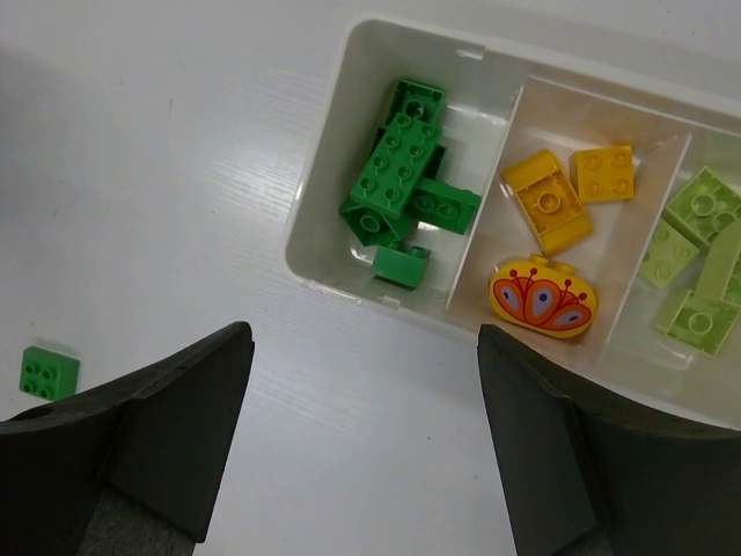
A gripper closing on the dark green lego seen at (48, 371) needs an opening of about 4.4 cm.
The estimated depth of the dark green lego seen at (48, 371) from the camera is 36.7 cm.
